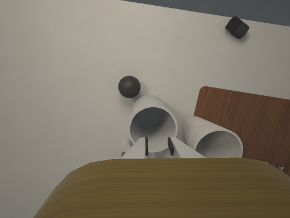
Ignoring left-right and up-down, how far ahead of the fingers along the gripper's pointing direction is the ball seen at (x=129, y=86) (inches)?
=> Approx. 6.4 inches.
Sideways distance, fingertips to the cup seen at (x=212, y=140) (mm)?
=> Maybe 123 millimeters to the right.
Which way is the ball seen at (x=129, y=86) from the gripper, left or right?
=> Hmm, left.
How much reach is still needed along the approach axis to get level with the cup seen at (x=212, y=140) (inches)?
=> 6.3 inches from the fingertips.
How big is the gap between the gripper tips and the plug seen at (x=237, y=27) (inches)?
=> Looks like 11.1 inches.
